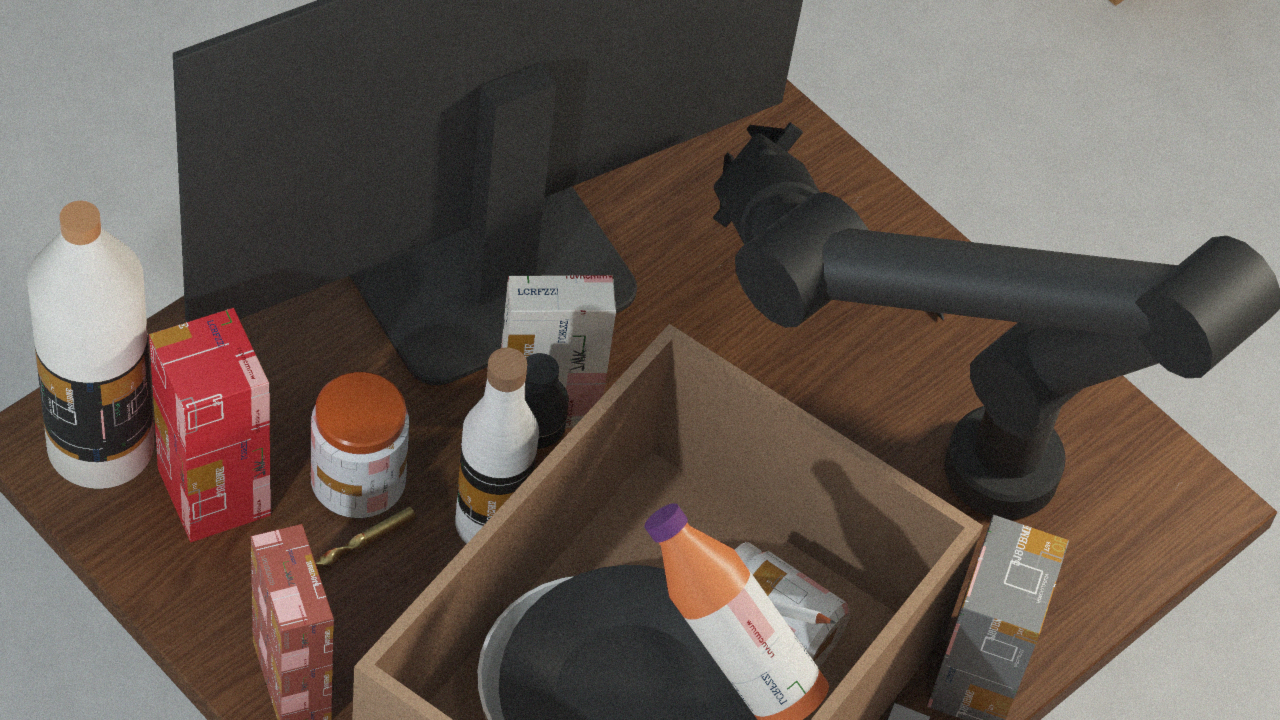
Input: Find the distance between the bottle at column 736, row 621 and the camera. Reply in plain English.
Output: The bottle at column 736, row 621 is at a depth of 2.30 meters.
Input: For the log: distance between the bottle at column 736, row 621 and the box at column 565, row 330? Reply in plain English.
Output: distance from the bottle at column 736, row 621 to the box at column 565, row 330 is roughly 0.32 meters
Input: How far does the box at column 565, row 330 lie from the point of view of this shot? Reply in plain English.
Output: The camera sees the box at column 565, row 330 at a depth of 2.50 meters.
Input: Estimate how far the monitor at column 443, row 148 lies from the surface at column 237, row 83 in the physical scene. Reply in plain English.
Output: Going straight from the surface at column 237, row 83 to the monitor at column 443, row 148 covers 0.25 meters.
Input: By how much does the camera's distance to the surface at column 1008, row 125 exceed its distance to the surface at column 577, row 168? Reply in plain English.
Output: The distance from the camera to the surface at column 1008, row 125 exceeds that to the surface at column 577, row 168 by 1.37 meters.
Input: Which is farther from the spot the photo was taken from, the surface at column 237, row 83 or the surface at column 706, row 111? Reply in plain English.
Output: Of the surface at column 237, row 83 and the surface at column 706, row 111, the one farther from the camera is the surface at column 706, row 111.
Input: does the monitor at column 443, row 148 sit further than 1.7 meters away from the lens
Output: Yes.
